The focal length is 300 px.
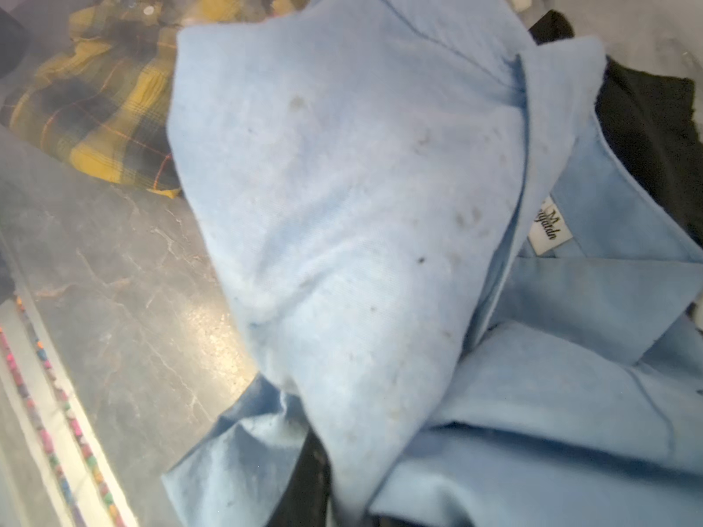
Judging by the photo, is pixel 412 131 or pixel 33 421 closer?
pixel 412 131

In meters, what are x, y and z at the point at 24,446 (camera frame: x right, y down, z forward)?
(-0.308, 0.161, 0.271)

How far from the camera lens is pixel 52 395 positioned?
278 mm

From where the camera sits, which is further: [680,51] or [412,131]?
[680,51]

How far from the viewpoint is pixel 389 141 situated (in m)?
0.08

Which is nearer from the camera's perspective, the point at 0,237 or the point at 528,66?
the point at 528,66

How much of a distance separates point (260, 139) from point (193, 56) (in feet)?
0.09

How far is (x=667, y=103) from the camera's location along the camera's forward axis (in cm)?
25.3

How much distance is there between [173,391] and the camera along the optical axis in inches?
10.59

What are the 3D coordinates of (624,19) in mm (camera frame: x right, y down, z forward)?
(275, -229, 302)

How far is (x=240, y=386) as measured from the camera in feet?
0.87

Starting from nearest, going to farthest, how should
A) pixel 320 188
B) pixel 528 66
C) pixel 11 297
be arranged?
pixel 320 188 → pixel 528 66 → pixel 11 297

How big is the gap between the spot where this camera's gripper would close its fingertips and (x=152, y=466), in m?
0.27

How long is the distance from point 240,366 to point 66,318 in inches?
7.64

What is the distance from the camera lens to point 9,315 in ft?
0.98

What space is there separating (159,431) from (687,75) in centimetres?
57.7

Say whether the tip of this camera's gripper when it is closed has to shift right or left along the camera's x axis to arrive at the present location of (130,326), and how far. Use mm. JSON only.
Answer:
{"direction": "left", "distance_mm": 219}

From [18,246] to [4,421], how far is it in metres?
0.17

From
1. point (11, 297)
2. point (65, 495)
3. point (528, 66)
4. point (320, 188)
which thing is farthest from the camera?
point (11, 297)

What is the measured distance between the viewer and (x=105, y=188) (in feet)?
1.04

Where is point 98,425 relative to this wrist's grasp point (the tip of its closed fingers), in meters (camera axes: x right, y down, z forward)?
(-0.237, 0.090, 0.174)

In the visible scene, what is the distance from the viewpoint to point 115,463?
261mm

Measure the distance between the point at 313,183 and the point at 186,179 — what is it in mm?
37

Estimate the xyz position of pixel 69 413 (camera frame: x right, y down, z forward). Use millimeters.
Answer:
(-267, 133, 273)

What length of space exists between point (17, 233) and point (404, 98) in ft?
1.49

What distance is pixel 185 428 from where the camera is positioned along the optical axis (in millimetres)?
262

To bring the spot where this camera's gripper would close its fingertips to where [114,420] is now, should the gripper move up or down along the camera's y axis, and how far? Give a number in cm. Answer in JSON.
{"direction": "down", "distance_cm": 8.6}
